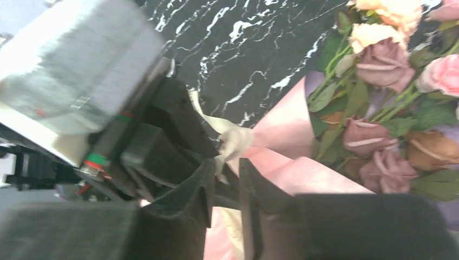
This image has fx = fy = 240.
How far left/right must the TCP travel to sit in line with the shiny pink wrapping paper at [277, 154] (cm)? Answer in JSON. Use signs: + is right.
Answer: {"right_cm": 5.3}
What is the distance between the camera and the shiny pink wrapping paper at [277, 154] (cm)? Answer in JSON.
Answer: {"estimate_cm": 24.6}
